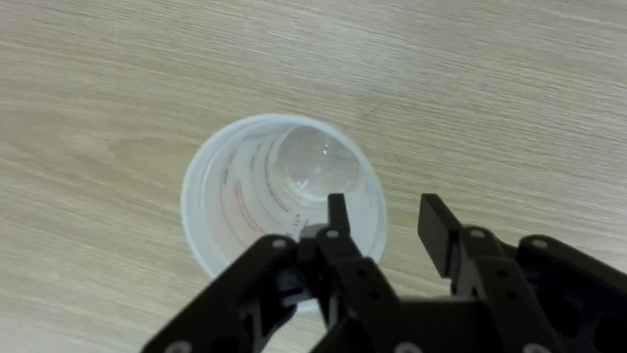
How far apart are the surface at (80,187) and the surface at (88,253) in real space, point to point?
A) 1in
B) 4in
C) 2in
C
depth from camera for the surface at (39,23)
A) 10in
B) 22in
A
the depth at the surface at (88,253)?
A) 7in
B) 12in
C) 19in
B
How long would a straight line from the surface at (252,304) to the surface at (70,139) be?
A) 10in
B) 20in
A
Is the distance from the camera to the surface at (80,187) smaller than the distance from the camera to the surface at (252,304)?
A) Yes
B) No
B
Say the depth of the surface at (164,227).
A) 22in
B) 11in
B
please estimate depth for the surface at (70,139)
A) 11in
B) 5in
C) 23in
A
